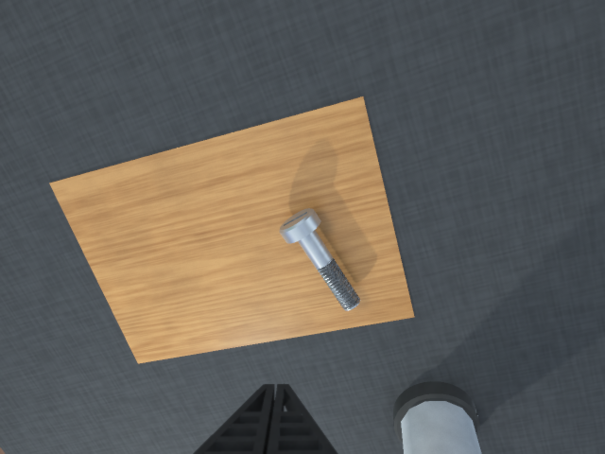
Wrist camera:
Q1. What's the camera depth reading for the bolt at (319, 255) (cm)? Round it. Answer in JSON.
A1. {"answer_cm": 43}

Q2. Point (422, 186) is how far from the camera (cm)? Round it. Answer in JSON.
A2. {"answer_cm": 43}

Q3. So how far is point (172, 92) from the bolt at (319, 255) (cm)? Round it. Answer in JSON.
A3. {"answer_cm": 20}

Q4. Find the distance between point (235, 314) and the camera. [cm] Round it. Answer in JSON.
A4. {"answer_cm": 50}

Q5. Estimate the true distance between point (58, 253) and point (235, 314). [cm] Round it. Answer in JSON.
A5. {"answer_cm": 20}

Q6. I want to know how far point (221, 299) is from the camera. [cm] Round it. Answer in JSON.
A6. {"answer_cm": 50}

